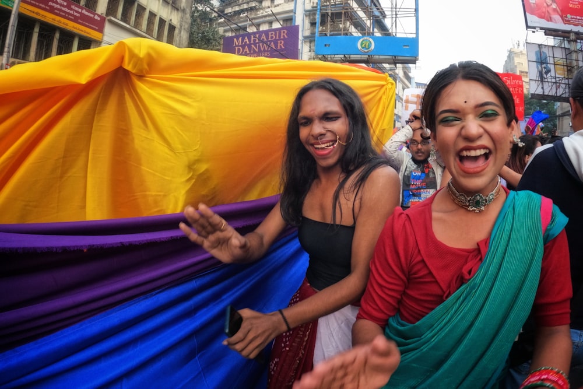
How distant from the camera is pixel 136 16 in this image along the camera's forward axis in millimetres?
19031

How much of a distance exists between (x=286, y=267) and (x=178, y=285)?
70 cm

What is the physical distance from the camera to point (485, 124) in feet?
3.33

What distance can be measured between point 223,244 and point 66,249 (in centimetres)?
56

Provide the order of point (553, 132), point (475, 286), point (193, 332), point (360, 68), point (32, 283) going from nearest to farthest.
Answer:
1. point (475, 286)
2. point (32, 283)
3. point (193, 332)
4. point (360, 68)
5. point (553, 132)

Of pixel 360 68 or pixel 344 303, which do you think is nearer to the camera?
pixel 344 303

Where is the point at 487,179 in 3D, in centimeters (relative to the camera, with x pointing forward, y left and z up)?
(101, -59, 5)

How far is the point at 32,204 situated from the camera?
135cm

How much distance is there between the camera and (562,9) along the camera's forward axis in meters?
17.7

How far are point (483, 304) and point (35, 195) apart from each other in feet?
5.45

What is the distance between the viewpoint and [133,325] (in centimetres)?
129

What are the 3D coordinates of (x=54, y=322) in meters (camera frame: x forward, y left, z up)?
(1.17, 0.83, -0.45)

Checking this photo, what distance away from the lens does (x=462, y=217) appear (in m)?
1.06

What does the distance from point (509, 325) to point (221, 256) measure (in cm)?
100

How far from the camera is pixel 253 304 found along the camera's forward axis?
5.67ft

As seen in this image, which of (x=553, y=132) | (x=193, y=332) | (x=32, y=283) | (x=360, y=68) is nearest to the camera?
(x=32, y=283)

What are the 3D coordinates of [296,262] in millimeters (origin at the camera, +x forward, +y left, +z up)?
(2043, -30, -417)

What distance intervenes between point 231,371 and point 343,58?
24.9 meters

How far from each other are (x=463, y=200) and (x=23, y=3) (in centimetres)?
1958

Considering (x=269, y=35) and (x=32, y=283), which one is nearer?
(x=32, y=283)

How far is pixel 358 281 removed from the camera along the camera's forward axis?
1267mm

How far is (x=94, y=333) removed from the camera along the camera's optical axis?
1.20 metres
